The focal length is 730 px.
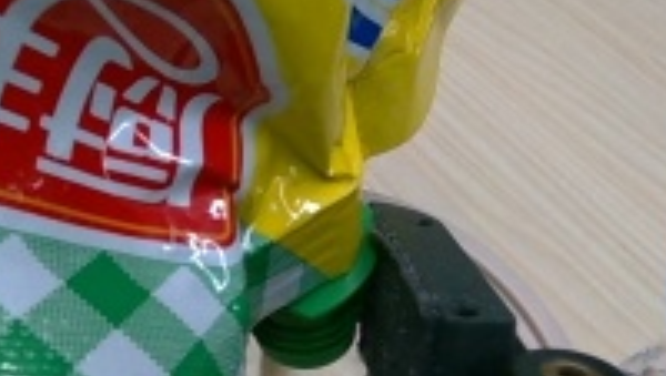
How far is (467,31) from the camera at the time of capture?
14.58 inches

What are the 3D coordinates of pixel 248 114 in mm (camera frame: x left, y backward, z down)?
(9, -74, -7)

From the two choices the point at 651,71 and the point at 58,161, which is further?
the point at 651,71

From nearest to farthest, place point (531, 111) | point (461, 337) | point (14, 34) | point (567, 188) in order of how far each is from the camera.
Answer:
point (14, 34) < point (461, 337) < point (567, 188) < point (531, 111)

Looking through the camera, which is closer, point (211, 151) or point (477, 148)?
point (211, 151)

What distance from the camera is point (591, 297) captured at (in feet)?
0.899

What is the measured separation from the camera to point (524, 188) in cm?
30.4

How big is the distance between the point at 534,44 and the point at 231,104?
332mm

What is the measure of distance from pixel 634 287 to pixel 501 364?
0.739 feet

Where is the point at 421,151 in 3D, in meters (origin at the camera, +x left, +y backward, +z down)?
(-0.035, -0.301, -0.015)

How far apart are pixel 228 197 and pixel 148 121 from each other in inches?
0.47

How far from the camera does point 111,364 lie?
0.063 m

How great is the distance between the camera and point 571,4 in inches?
16.47

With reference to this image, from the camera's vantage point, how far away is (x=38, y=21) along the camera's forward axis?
6.1cm

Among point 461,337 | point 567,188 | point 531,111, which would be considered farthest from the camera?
point 531,111

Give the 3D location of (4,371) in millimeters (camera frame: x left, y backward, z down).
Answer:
(27, -57, 15)

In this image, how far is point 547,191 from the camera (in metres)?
0.307

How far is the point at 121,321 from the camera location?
2.52 inches

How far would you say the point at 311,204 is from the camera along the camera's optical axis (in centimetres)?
8.0

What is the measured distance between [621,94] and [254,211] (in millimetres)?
331

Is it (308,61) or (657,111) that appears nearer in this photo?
(308,61)

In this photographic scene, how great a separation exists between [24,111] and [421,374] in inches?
1.94

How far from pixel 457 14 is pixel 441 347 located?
0.322 metres
